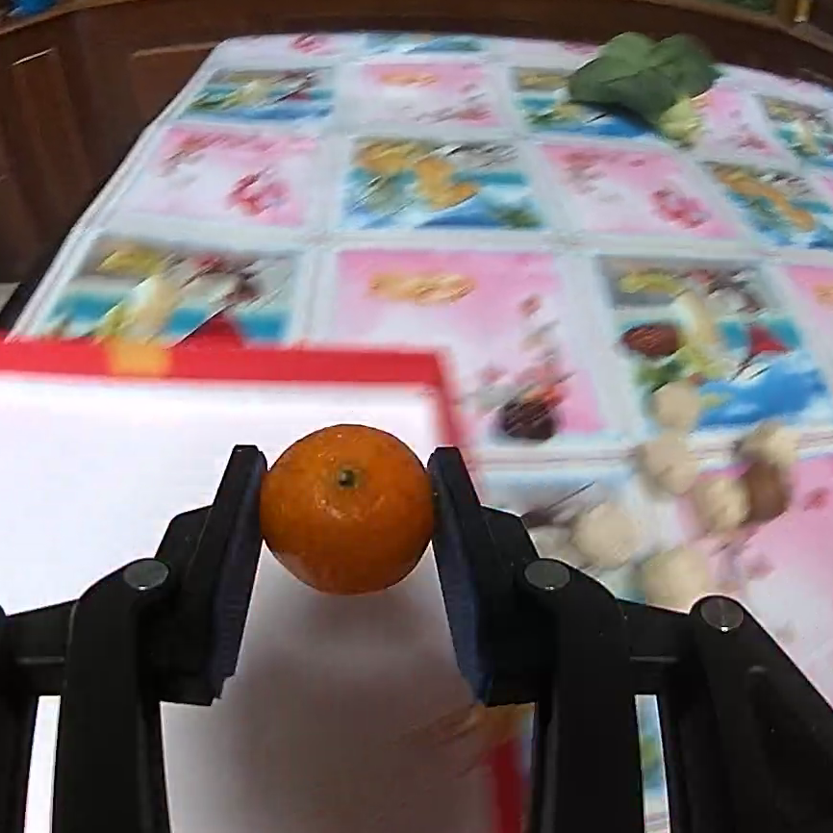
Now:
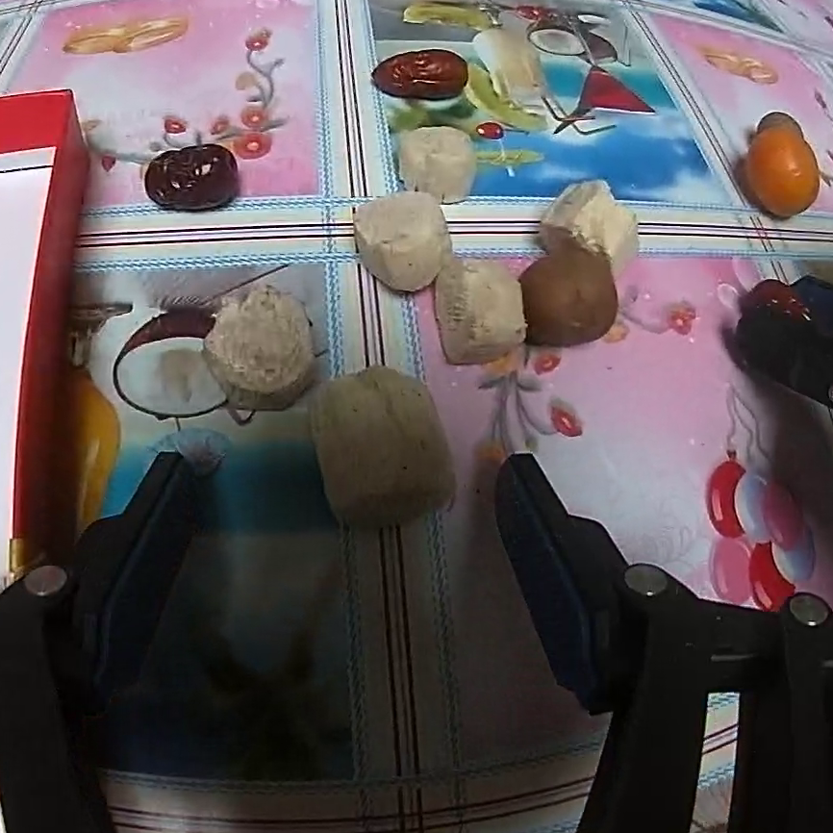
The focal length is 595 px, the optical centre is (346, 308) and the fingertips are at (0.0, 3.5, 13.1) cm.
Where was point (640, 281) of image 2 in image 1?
[795, 477]
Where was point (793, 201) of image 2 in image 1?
out of view
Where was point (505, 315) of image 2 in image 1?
[736, 509]
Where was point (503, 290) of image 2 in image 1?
[734, 495]
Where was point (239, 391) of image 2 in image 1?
[600, 560]
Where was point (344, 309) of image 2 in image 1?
[639, 506]
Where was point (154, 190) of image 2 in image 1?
[504, 428]
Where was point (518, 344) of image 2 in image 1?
[740, 523]
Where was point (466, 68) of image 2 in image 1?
[678, 335]
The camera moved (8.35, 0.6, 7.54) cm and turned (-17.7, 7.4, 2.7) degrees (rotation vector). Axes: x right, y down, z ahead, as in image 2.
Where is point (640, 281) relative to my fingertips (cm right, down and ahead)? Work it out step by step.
Same point in image 1: (795, 477)
Lens distortion: too large to triangulate
Depth ≈ 15.2 cm
Right of the camera ≈ 8.2 cm
Down from the camera ≈ -0.8 cm
From the fingertips = (right, down, depth) - fingertips = (8.2, -0.8, 15.2) - (0.0, 3.5, 13.1) = (8.2, -4.3, 2.1) cm
Between the fingers? no
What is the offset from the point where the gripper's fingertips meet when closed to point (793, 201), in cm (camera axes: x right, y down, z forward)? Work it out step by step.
Same point in image 1: out of view, so can't triangulate
Depth ≈ 15.7 cm
Right of the camera ≈ 15.1 cm
Down from the camera ≈ -3.6 cm
From the fingertips = (right, down, depth) - fingertips = (15.1, -3.6, 15.7) - (0.0, 3.5, 13.1) = (15.1, -7.1, 2.6) cm
Between the fingers? no
